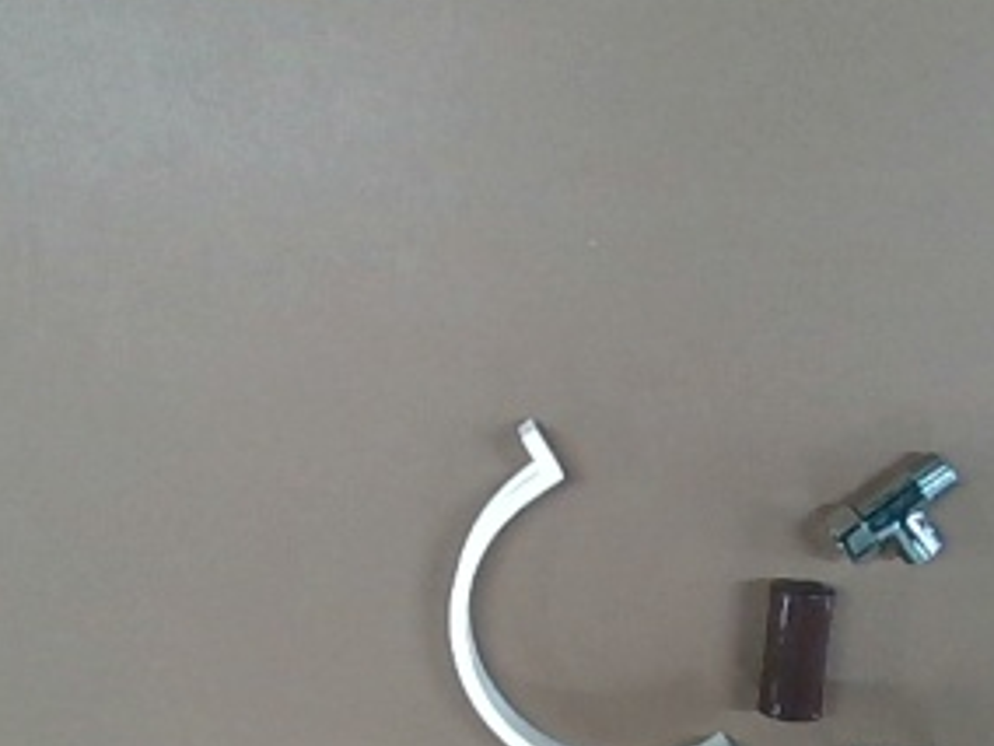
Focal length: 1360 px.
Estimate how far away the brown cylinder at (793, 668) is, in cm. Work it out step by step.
Physical size ≈ 6.4 cm
Edge pixels: (788, 720), (803, 581)
Size in the image = √((803 − 788)² + (720 − 581)²) = 140 px
Distance = focal length × physical size / size in the image = 1360 × 6.4 / 140 = 62.2 cm
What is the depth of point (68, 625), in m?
0.653
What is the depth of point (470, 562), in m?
0.614
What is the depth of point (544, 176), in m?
0.592
